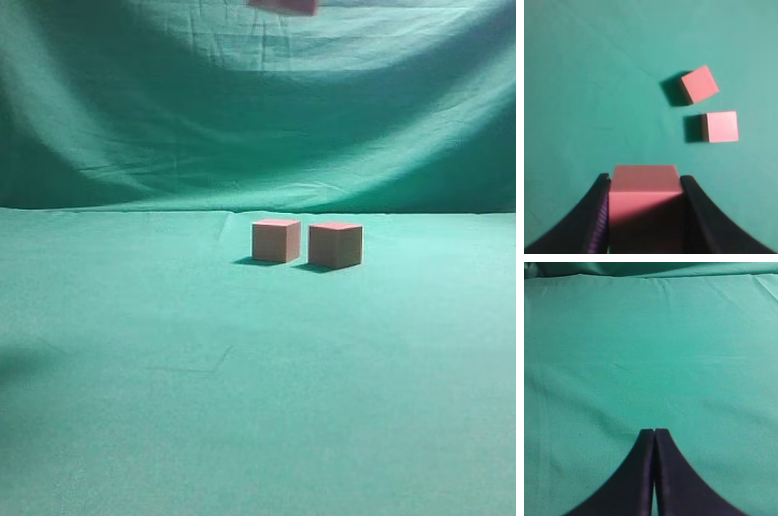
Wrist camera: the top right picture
[request] What's the range from the camera to the green table near column 557, row 106 (centimetres)? Round it.
[reply] 29 centimetres
[request] How do pixel column 537, row 111 and the pink cube near column 645, row 193 compare, which is closer to the camera?
[reply] The pink cube near column 645, row 193
[request] camera to pixel column 771, row 91 distance pls
Give it in centimetres. Round it.
[reply] 30 centimetres
[request] Depth reading at pixel column 614, row 45 (centimetres)? Round it.
[reply] 29 centimetres
[request] Please tell me the depth of pixel column 634, row 134 as seen from the camera. Give it in centimetres. Round it.
[reply] 30 centimetres
[request] What's the z-distance of pixel column 632, row 33 from the camera (centimetres)? Round it.
[reply] 30 centimetres
[request] What's the distance to pixel column 685, row 197 from the camera position (centimetres)? Round it.
[reply] 10 centimetres
[request] What's the z-distance of pixel column 555, row 153 from the camera (centimetres)? Round it.
[reply] 29 centimetres
